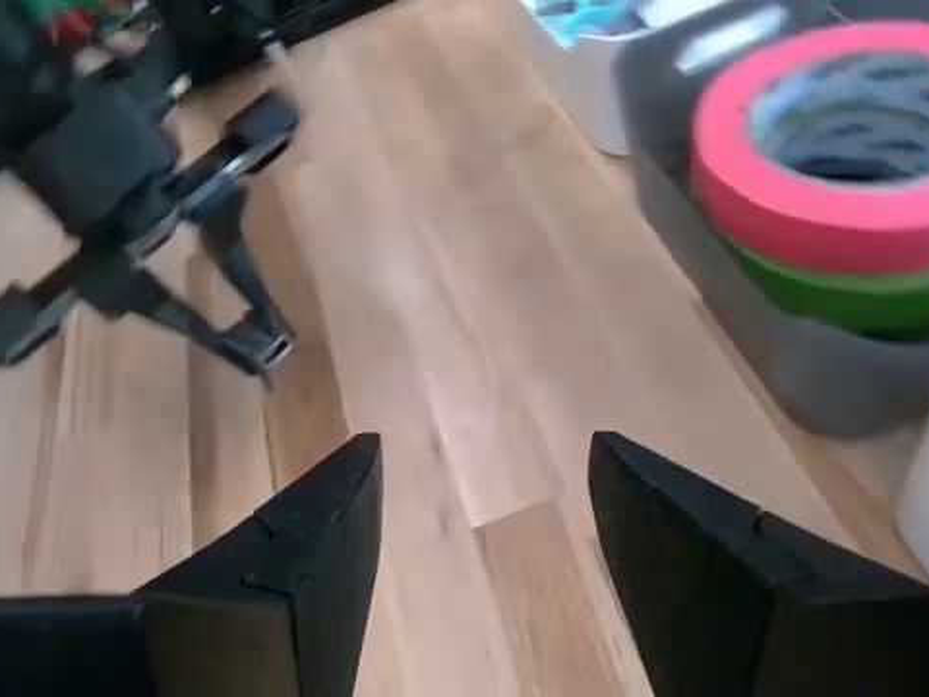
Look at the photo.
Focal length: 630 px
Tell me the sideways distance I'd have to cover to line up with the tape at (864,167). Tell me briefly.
Roughly 188 millimetres to the right.
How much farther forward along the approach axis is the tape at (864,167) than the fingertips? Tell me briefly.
Approximately 203 millimetres.
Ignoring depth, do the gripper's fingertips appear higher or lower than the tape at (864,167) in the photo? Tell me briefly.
In the photo, the gripper's fingertips appear lower than the tape at (864,167).
